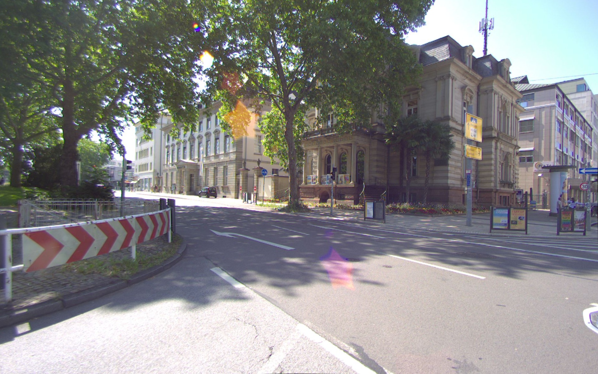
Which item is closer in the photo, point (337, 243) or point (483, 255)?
point (483, 255)

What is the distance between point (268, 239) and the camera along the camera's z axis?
366 inches

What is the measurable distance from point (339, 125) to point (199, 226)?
686 inches

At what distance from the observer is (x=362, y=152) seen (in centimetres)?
2882

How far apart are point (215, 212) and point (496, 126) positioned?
28093 mm

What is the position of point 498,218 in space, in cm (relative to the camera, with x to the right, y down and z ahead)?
(866, 125, 1348)

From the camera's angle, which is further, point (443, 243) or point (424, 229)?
point (424, 229)

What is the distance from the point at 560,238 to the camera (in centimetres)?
1123

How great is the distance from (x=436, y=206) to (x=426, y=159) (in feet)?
15.0

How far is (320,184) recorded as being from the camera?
97.1 ft

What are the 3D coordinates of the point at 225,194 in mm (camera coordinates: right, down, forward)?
(-11106, 668, 45205)

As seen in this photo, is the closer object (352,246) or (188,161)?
(352,246)

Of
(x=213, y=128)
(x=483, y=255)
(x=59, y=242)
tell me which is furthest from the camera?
(x=213, y=128)

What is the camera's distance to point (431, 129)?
24.3 meters

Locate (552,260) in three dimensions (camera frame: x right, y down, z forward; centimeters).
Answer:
(566, 153, 691)

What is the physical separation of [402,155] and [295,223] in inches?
726

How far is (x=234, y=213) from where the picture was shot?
16852 mm

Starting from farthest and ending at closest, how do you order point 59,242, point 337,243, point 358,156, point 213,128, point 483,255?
point 213,128 → point 358,156 → point 337,243 → point 483,255 → point 59,242

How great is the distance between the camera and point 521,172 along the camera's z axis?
46.2m

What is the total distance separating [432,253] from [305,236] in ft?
12.6

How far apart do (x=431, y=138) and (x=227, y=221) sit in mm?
16804

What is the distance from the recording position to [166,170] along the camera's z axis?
67.0 m

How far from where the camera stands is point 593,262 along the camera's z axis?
6791 mm
